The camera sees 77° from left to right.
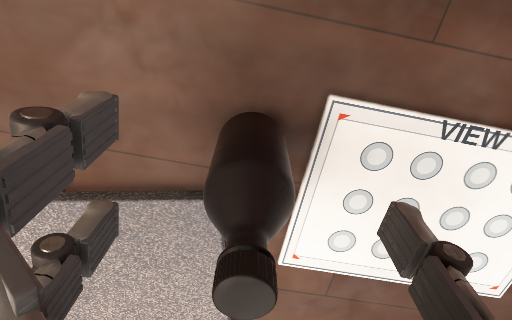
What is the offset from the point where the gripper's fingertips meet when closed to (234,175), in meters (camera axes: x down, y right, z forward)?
(-0.009, -0.010, 0.001)

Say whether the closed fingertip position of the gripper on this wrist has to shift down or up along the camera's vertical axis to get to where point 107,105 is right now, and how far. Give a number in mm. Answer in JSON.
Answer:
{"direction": "up", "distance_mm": 38}

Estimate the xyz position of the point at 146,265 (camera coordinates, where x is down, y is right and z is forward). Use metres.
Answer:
(0.091, -0.095, 0.277)

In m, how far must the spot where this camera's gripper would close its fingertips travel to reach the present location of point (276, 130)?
0.069

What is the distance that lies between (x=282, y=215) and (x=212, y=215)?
0.113 feet

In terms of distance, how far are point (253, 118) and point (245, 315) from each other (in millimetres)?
127

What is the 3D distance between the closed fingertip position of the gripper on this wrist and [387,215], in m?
0.064

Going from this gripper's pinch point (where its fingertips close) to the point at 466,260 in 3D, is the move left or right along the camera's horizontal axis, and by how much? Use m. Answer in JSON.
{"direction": "right", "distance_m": 0.080}

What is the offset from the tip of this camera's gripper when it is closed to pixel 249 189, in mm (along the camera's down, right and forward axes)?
(-3, -3, -4)

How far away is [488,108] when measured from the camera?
227 mm

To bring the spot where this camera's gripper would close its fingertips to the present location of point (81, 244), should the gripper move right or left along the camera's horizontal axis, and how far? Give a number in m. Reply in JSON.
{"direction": "left", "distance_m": 0.070}

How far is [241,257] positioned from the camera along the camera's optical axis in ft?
0.384

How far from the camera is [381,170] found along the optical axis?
0.801ft

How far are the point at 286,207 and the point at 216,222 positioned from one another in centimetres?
3.5

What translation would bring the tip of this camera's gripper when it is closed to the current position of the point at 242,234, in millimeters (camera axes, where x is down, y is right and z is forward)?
(14, -5, -20)

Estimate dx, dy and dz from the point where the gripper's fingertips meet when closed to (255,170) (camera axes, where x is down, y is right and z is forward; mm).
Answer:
(-12, 0, 2)

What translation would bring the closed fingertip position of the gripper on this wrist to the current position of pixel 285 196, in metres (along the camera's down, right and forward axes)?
(0.001, 0.015, 0.005)

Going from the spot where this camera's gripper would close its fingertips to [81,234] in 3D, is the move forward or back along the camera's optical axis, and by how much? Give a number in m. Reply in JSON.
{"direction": "back", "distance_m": 0.022}

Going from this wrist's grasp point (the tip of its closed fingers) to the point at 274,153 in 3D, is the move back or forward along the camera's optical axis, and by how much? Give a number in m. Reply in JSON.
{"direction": "forward", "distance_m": 0.021}

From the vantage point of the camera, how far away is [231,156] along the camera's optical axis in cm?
16.6
